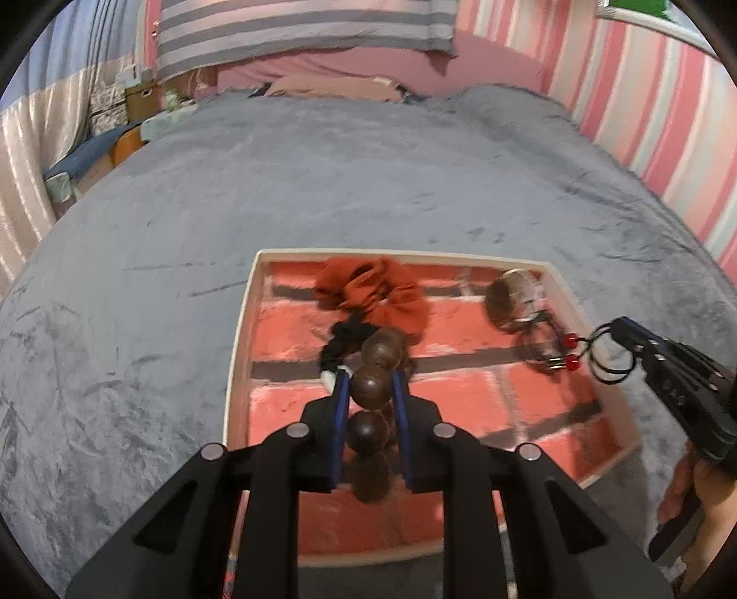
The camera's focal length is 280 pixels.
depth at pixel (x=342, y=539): 12.8 cm.
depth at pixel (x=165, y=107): 113.0 cm.
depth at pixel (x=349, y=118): 74.3 cm.
